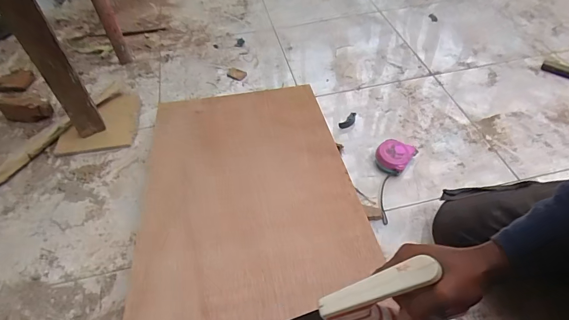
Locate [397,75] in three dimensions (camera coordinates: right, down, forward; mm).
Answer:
(338, -252, 1041)

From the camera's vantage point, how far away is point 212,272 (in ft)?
1.786

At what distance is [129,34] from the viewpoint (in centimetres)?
124.1

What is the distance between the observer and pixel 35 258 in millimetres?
704

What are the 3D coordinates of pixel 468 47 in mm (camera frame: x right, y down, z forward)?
(588, -360, 1113)

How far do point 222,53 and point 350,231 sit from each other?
2.530 ft

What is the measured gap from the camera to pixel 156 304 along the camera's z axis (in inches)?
20.14

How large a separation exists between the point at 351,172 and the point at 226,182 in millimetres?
297

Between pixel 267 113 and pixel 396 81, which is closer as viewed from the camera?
pixel 267 113

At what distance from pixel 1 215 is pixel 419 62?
1.163 m

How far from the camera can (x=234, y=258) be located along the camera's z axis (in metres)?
0.561

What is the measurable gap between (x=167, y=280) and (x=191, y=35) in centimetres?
91.8

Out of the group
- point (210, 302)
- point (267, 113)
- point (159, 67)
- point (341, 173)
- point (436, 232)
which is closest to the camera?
point (210, 302)

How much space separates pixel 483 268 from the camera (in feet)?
1.146

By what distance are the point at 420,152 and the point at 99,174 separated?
2.530 ft

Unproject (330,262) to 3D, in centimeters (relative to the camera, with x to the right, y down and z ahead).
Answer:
(7.3, 16.3, 55.6)

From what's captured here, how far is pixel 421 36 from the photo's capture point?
3.854 ft

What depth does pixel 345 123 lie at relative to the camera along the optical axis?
90.7 centimetres

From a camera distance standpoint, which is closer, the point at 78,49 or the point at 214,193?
the point at 214,193

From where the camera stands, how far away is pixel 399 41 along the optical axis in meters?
1.152

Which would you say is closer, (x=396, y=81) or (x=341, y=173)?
(x=341, y=173)

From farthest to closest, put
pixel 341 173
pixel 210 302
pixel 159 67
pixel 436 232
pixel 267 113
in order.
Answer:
pixel 159 67 → pixel 267 113 → pixel 341 173 → pixel 436 232 → pixel 210 302

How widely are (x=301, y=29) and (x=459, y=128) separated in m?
0.639
